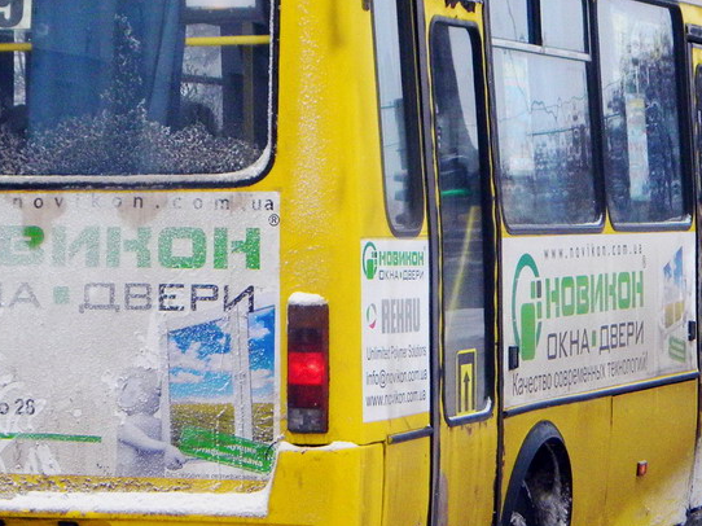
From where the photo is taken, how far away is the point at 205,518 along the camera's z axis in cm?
629

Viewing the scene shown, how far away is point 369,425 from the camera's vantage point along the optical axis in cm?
636

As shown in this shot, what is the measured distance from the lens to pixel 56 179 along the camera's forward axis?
6540mm

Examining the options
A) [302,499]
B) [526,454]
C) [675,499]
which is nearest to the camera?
[302,499]

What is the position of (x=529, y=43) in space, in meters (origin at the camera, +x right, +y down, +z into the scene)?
(0.70, -0.87, 8.06)

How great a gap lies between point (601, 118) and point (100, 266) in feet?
10.2

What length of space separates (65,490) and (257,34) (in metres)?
1.58

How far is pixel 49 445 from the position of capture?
21.3ft

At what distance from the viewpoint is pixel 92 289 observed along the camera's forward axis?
6479 mm

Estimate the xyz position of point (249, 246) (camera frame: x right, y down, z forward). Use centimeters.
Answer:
(-32, -5, 633)

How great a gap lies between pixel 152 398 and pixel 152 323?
0.78 feet

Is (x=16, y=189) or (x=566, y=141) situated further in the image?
(x=566, y=141)

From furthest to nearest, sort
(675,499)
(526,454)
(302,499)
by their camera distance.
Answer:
(675,499), (526,454), (302,499)

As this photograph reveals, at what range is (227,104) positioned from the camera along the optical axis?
21.2 ft

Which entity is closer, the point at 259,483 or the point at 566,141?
the point at 259,483

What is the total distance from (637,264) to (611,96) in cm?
77

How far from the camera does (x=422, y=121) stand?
22.7 ft

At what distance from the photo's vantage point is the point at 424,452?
680cm

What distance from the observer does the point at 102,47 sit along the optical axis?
260 inches

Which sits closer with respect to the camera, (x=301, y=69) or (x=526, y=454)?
(x=301, y=69)

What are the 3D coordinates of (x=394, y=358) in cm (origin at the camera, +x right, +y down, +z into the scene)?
(14, 31, 658)

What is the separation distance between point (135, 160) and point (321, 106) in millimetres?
648

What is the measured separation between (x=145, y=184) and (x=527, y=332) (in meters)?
1.96
